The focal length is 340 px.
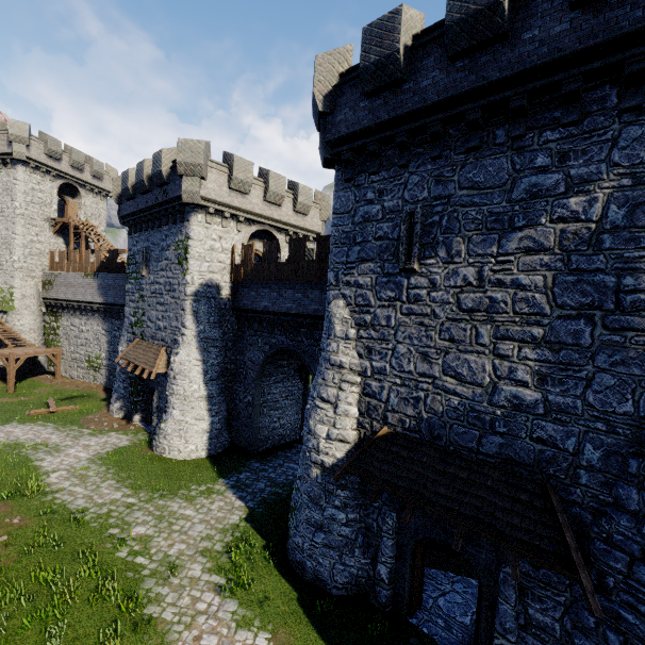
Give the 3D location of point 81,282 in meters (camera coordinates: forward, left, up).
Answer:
(31.06, 21.92, 3.64)

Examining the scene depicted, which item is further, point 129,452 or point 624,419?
point 129,452

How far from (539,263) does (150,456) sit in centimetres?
2017

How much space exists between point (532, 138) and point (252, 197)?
1619 centimetres

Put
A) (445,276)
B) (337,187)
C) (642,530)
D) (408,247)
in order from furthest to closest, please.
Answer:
(337,187) > (408,247) > (445,276) > (642,530)

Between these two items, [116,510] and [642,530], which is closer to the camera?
[642,530]

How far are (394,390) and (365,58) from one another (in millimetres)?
9697

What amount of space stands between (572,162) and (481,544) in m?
9.24

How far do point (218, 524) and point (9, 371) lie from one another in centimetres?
2531

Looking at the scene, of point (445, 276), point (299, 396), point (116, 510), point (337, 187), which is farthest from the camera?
point (299, 396)

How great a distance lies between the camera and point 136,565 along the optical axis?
36.6ft

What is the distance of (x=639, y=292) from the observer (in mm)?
6634

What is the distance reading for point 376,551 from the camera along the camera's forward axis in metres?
10.6

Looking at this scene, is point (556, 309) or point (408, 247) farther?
point (408, 247)

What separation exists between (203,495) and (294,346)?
26.2ft

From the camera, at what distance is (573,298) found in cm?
733

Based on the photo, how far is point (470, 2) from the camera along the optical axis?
25.7 feet

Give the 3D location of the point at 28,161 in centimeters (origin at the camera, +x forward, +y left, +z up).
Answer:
(3169, 2728, 1497)

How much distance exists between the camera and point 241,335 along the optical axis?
69.0 ft

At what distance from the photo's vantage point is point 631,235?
22.0 ft

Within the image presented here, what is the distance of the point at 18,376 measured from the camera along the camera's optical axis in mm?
31258

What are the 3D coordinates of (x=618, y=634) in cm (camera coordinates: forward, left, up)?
(642, -560, -590)

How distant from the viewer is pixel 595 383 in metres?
7.06
